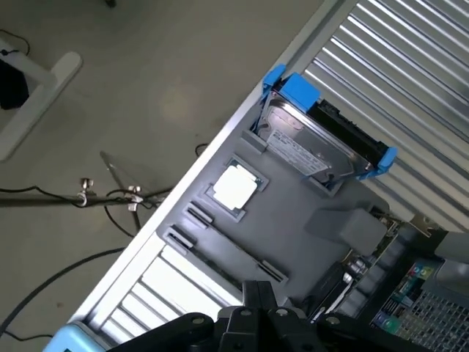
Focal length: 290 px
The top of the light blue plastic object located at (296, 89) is 15.7 cm above the table.
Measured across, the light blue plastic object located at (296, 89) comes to 2.7 cm.
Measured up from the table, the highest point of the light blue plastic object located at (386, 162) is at 16.2 cm.
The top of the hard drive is 15.3 cm above the table.
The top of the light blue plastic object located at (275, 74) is 16.2 cm above the table.
